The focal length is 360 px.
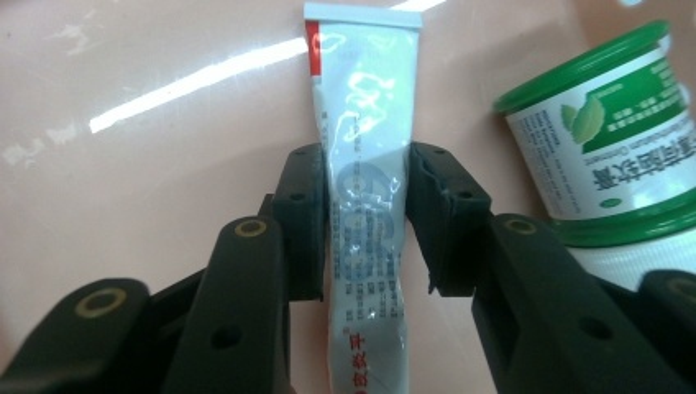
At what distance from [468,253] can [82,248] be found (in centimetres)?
11.0

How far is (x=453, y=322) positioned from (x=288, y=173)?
7.3 cm

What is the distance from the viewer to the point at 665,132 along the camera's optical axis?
7.5 centimetres

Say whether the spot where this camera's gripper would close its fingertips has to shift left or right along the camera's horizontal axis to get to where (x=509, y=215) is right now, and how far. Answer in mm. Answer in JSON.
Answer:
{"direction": "right", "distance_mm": 29}

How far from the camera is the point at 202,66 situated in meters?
0.11

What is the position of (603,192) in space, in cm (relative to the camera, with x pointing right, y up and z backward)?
(5.9, 0.1, -8.2)

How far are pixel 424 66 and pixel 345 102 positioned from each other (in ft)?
0.11

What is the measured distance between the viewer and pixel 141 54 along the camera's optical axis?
10.5cm

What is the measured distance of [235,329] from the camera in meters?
0.05

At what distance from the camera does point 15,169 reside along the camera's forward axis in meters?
0.10

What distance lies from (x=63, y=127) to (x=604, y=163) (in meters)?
0.14

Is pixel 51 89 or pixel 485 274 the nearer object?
pixel 485 274

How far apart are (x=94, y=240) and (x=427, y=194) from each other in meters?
0.10

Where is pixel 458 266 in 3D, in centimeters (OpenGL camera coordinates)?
(2.4, -1.5, -7.8)

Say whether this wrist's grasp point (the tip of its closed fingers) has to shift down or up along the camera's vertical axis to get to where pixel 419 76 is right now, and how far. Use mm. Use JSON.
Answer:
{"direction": "up", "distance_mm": 33}

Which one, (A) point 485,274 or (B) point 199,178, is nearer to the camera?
(A) point 485,274

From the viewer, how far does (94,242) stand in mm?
106

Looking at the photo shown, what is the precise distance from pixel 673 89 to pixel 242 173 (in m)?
0.11

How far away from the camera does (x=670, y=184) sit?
76 mm

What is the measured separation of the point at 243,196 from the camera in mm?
109

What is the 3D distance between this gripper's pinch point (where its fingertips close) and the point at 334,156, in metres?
0.02

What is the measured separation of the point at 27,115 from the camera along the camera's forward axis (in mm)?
104

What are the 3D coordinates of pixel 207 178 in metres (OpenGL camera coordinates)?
(-0.043, 0.006, -0.108)

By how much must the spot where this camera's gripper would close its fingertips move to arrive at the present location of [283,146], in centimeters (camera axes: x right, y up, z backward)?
(-2.5, 1.1, -0.1)

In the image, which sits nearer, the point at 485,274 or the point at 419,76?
the point at 485,274
